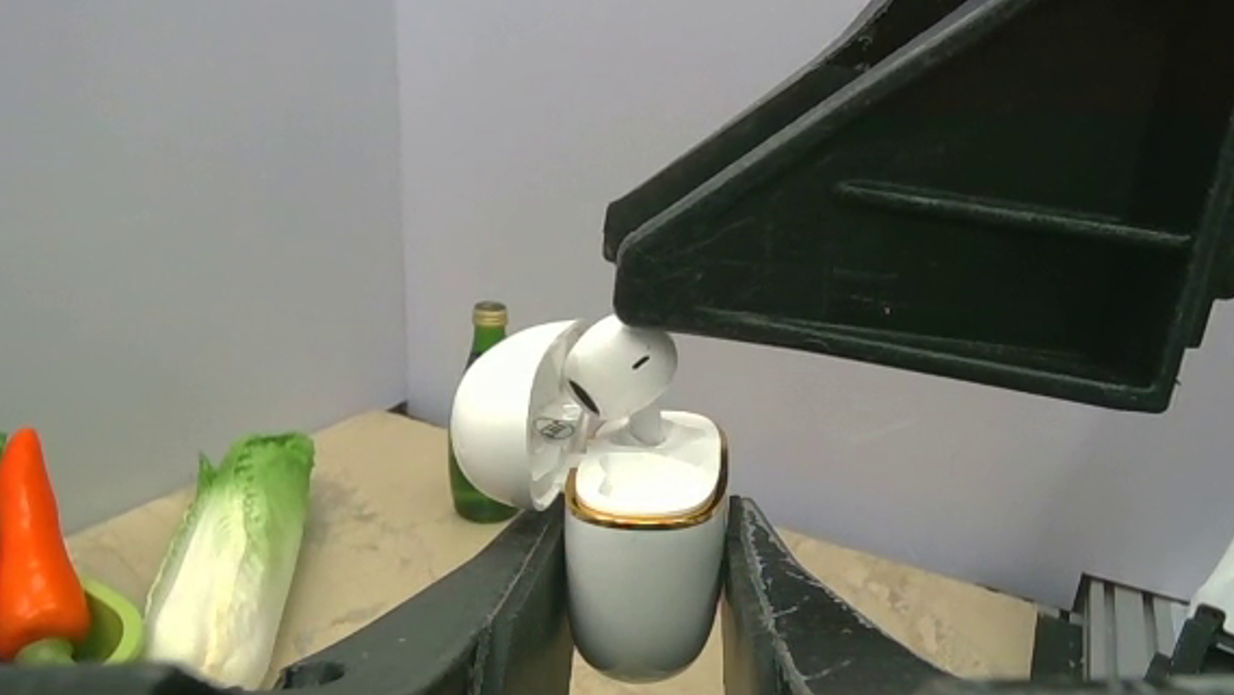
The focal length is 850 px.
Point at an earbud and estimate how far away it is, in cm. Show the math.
Location: (622, 366)
Opposite edges: (565, 361), (665, 391)
Apparent span = sqrt((665 - 565)^2 + (391 - 361)^2) = 104 px
Real span ≈ 1.5 cm
Depth = focal length * real span / apparent span = 850 * 1.5 / 104 = 12.3 cm
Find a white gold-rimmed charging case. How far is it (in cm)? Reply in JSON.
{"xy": [646, 507], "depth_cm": 11.0}
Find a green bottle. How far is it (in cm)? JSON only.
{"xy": [492, 317], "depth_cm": 67.9}
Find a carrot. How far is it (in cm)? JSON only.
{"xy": [40, 613], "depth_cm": 43.1}
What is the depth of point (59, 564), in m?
0.456
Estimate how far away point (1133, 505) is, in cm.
68.0
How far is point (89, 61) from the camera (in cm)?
59.5
